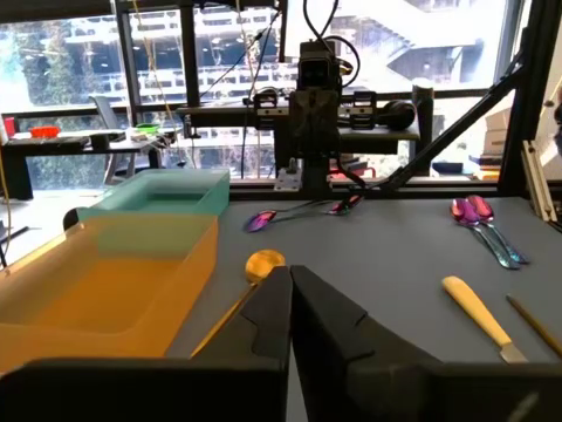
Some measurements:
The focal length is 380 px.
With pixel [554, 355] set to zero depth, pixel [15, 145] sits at 1.64m.
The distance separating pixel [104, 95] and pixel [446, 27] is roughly 2.87m.
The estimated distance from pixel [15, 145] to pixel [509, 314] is 2.37m.
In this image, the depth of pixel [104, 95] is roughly 3.21m.
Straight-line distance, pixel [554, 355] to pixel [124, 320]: 0.40m.
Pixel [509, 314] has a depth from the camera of 0.40m.
